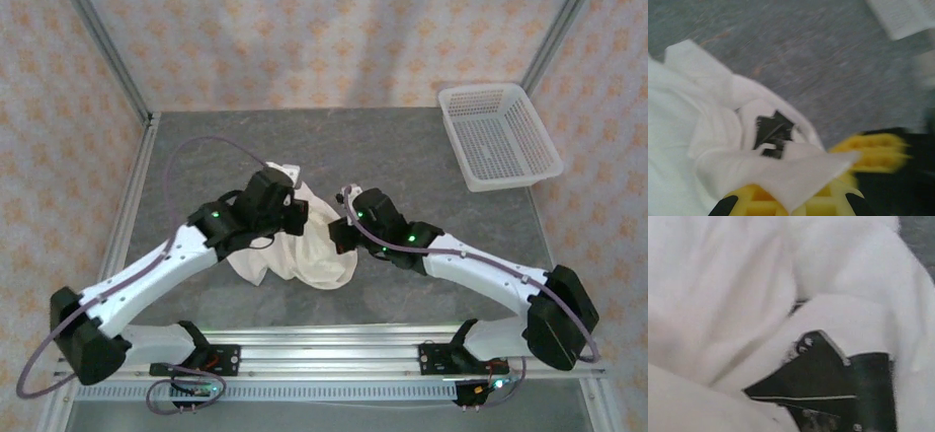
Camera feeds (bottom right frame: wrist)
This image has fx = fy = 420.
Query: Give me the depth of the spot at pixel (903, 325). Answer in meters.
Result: It's about 0.229 meters away.
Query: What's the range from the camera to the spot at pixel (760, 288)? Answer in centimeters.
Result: The depth is 22.4 centimeters.
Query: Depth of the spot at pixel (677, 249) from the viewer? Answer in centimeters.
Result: Approximately 24.2 centimeters.
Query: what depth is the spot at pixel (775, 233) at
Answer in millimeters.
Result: Around 232 millimeters.
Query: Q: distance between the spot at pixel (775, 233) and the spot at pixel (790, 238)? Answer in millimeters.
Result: roughly 19 millimeters
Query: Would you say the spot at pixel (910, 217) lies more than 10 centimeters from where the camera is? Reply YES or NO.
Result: YES.
